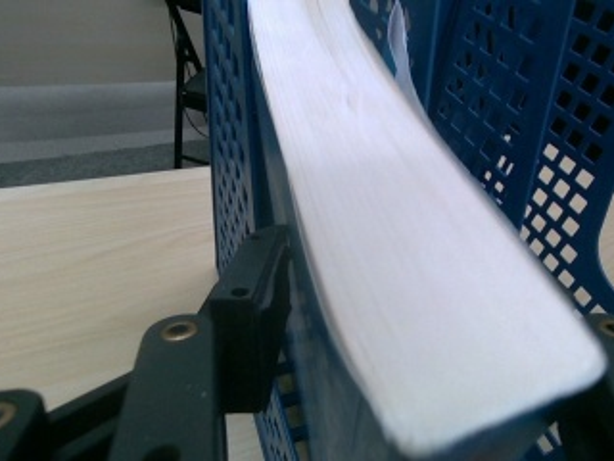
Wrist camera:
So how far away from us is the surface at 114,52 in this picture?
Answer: About 1.40 m.
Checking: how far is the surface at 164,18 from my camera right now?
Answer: About 1.39 m.
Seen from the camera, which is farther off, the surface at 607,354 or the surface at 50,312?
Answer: The surface at 50,312.
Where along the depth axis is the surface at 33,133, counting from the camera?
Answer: About 1.49 m.
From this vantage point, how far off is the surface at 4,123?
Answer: About 1.43 m.
